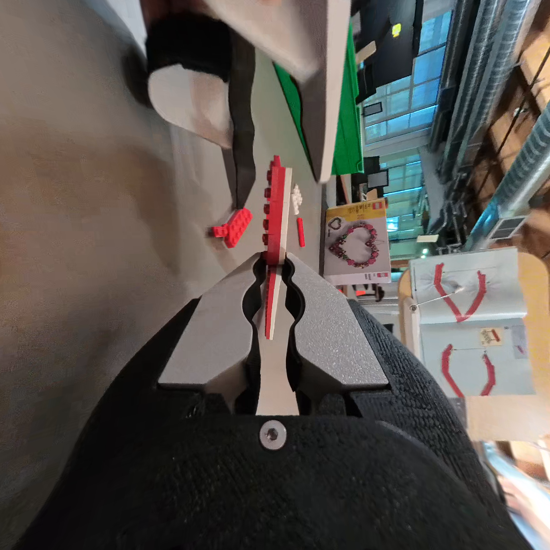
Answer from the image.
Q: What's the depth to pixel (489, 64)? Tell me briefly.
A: Roughly 382.7 cm.
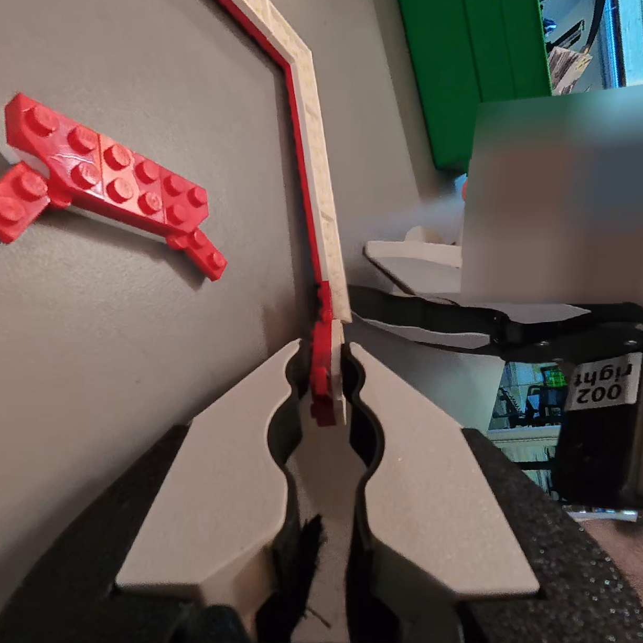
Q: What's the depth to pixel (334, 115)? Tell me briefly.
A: Roughly 25.1 cm.
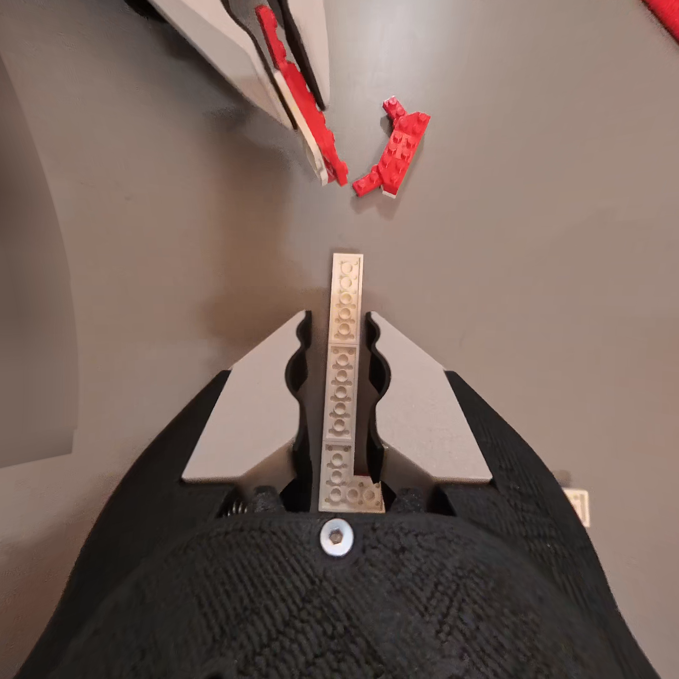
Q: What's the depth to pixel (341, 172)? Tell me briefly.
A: Roughly 11.3 cm.
